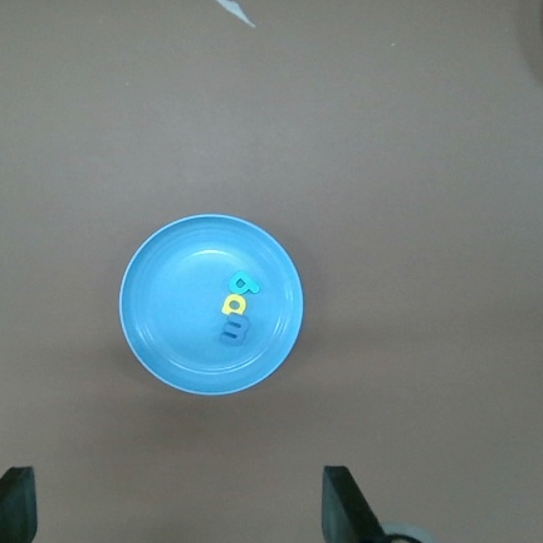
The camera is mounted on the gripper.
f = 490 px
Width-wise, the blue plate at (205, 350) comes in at 7.7 inches.
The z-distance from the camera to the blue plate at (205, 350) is 21.6 inches.
